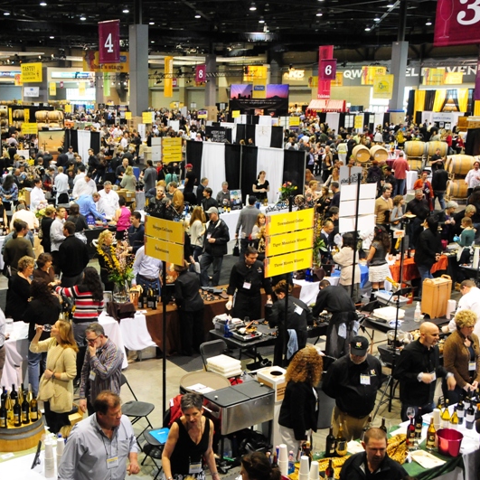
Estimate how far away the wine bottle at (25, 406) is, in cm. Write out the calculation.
Opposite edges: (25, 388), (25, 423)
Physical size ≈ 35.0 cm
Size in the image = 423 - 388 = 35 px
Focal length ≈ 720 px
Distance from the camera = focal length × physical size / size in the image = 720 × 35.0 / 35 = 720.0 cm
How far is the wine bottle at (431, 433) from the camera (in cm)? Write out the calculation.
Opposite edges: (431, 418), (431, 449)
Physical size ≈ 29.9 cm
Size in the image = 449 - 418 = 31 px
Distance from the camera = focal length × physical size / size in the image = 720 × 29.9 / 31 = 694.5 cm
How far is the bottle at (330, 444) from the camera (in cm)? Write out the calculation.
Opposite edges: (330, 428), (330, 457)
Physical size ≈ 27.1 cm
Size in the image = 457 - 428 = 29 px
Distance from the camera = focal length × physical size / size in the image = 720 × 27.1 / 29 = 672.8 cm
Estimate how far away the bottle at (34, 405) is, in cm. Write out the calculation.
Opposite edges: (32, 392), (33, 421)
Physical size ≈ 28.9 cm
Size in the image = √((33 - 32)² + (421 - 392)²) = 29 px
Distance from the camera = focal length × physical size / size in the image = 720 × 28.9 / 29 = 717.5 cm
